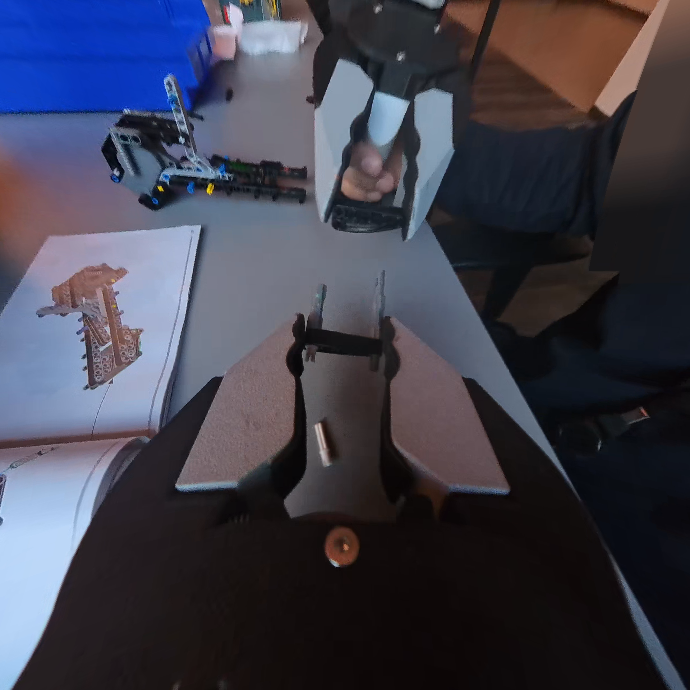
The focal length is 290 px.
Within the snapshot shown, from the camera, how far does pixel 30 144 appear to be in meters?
0.329

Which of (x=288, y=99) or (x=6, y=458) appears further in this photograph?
(x=288, y=99)

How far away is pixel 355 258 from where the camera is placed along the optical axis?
250 mm

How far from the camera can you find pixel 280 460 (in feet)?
0.225

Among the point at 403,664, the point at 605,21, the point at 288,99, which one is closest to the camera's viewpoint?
the point at 403,664

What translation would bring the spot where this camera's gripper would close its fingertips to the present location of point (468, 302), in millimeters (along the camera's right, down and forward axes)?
(98, -19, 76)

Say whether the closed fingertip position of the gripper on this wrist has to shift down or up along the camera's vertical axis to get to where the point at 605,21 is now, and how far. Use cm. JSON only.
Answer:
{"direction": "up", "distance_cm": 336.0}

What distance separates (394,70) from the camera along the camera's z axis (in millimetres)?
178

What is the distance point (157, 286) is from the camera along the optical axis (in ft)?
0.732

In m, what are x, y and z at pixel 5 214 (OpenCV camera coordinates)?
(-0.310, -0.119, 0.264)

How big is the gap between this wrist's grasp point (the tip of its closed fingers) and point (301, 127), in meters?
0.354

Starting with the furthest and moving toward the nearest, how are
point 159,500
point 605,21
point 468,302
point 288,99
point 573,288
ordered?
point 605,21
point 573,288
point 288,99
point 468,302
point 159,500

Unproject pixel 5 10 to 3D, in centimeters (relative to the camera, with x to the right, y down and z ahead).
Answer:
(-34.2, -33.7, 29.2)

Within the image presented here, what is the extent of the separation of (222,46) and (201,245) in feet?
1.646

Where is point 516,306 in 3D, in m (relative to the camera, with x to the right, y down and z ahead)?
(0.722, -0.163, 1.219)

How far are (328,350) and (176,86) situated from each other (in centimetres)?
23.8

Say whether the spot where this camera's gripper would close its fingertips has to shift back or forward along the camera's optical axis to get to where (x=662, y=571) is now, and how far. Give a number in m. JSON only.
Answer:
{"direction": "forward", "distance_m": 0.029}

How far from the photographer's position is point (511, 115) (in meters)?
2.215

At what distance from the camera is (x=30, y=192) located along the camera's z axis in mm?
282

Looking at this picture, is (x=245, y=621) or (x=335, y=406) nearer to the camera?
(x=245, y=621)

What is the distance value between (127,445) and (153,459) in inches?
3.67

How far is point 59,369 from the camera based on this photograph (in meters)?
0.183

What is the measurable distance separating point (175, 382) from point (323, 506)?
11.9cm

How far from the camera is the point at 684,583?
17.2 centimetres

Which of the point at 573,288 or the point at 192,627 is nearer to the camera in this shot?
the point at 192,627

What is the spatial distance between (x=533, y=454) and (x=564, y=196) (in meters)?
0.355

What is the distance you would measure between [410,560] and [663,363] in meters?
0.245
